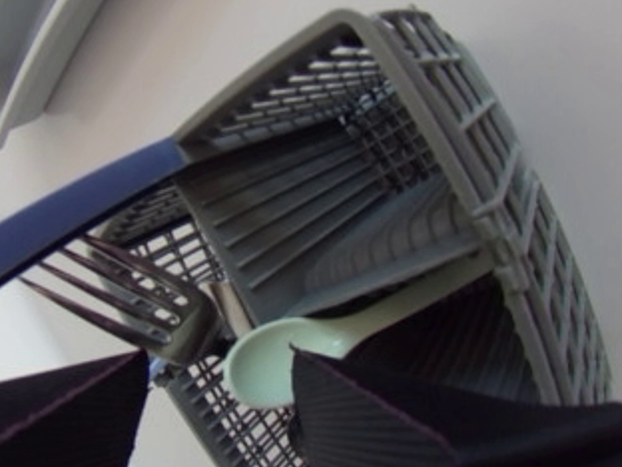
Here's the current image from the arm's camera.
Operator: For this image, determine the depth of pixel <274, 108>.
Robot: 13.2 centimetres
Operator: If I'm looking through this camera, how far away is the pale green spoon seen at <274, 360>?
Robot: 12.4 centimetres
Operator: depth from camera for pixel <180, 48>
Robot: 25.8 centimetres
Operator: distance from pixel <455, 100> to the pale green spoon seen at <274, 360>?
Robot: 8.4 centimetres
